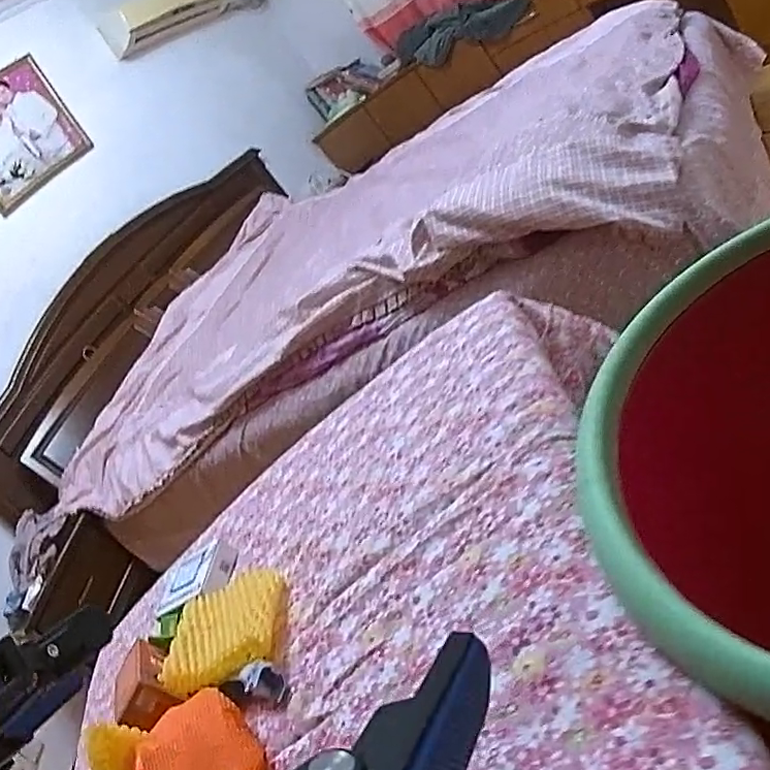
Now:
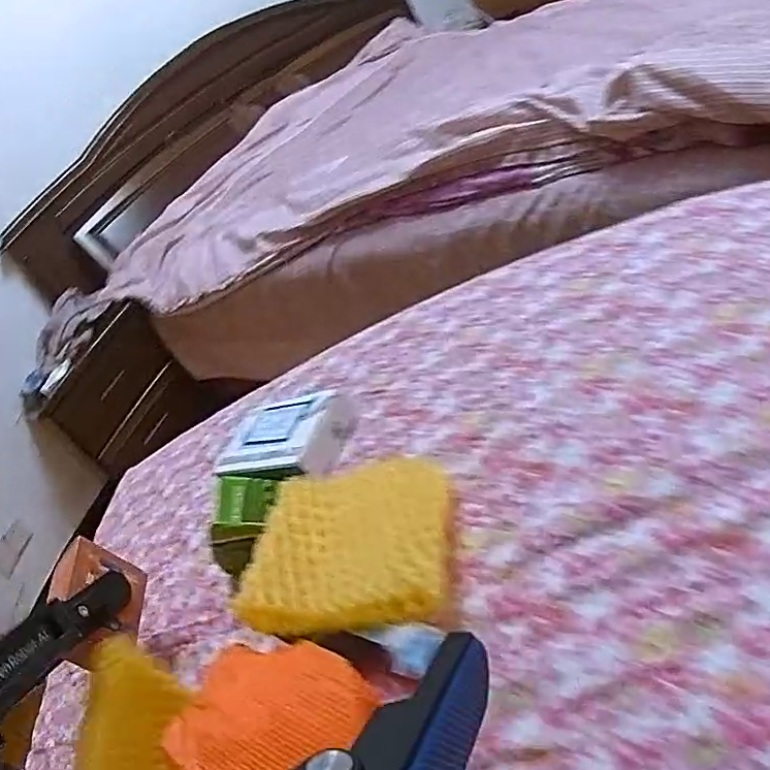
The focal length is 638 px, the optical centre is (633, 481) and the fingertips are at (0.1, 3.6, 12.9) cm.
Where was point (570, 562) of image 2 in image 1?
[337, 604]
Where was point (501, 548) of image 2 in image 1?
[307, 609]
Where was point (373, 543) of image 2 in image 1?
[232, 621]
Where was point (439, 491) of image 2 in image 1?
[271, 584]
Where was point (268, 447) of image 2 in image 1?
[184, 589]
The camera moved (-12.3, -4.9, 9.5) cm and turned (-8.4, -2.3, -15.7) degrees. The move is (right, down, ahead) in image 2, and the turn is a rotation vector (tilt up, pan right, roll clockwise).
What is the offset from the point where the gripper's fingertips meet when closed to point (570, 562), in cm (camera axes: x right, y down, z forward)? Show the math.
Same point in image 1: (337, 604)
Lens distortion: too large to triangulate
Depth by eye ≈ 21.0 cm
Right of the camera = (x - centre x) · depth / focal length = (570 - 633) · 21.0 / 638 = -2.1 cm
Down from the camera = (y - centre y) · depth / focal length = (562 - 481) · 21.0 / 638 = 2.7 cm
From the fingertips = (right, down, depth) - fingertips = (-2.1, 2.7, 21.0) - (0.1, 3.6, 12.9) = (-2.2, -0.9, 8.1) cm
Would closing now pinch that exact spot? no
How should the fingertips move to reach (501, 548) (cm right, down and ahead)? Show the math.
Same point in image 1: (307, 609)
Lens distortion: too large to triangulate
Depth by eye ≈ 22.4 cm
Right of the camera = (x - centre x) · depth / focal length = (501 - 633) · 22.4 / 638 = -4.6 cm
Down from the camera = (y - centre y) · depth / focal length = (548 - 481) · 22.4 / 638 = 2.4 cm
From the fingertips = (right, down, depth) - fingertips = (-4.6, 2.4, 22.4) - (0.1, 3.6, 12.9) = (-4.7, -1.2, 9.5) cm
Would closing now pinch that exact spot? no
